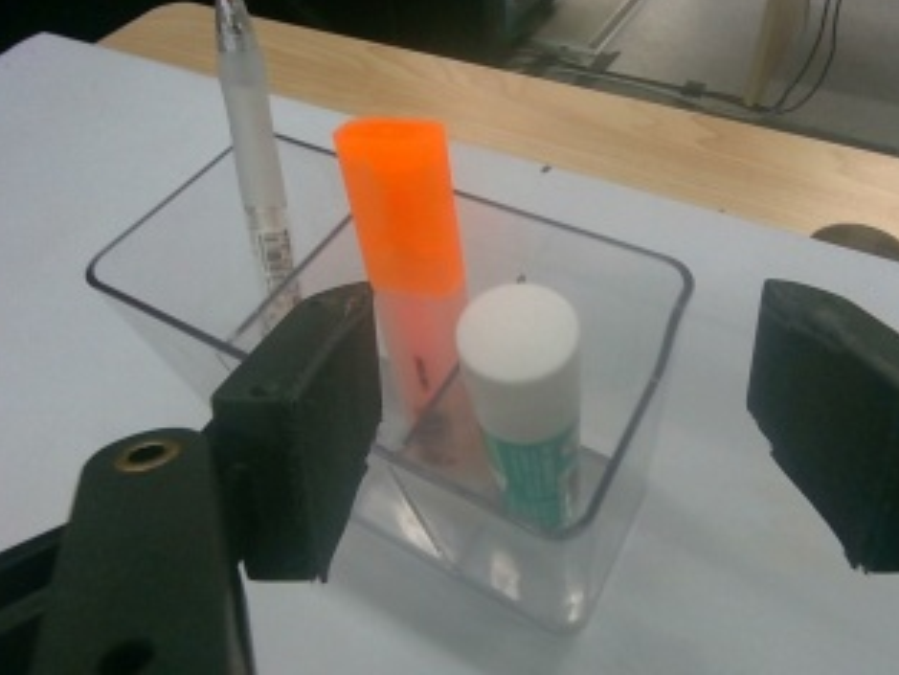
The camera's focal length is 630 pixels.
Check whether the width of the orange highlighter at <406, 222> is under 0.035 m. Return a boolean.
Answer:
True
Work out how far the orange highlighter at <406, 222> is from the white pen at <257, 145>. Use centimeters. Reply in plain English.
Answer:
The white pen at <257, 145> lies at a distance from the orange highlighter at <406, 222> of about 5.6 cm.
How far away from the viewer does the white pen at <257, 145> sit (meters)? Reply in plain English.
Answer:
Seen from the camera, the white pen at <257, 145> lies at a depth of 0.164 m.
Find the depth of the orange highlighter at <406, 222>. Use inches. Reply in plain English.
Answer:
The orange highlighter at <406, 222> sits 5.5 in from the camera.
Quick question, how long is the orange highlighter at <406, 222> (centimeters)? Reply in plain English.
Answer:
Measured along its longest side, the orange highlighter at <406, 222> is about 7.0 cm.
